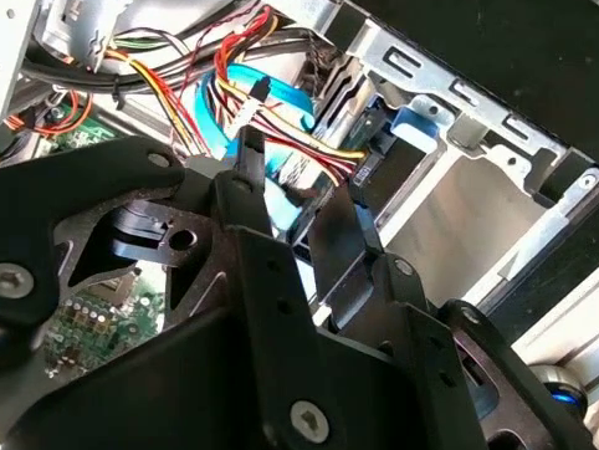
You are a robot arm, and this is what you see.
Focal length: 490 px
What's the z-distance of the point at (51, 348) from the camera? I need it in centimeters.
Somewhere near 42cm.
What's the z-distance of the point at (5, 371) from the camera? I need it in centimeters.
Somewhere near 6cm.
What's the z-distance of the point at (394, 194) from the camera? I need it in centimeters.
Somewhere near 20cm.
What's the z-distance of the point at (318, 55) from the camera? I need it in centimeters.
Somewhere near 29cm.
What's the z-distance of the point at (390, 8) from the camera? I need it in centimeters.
Somewhere near 15cm.
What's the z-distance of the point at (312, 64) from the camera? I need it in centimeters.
Somewhere near 30cm.
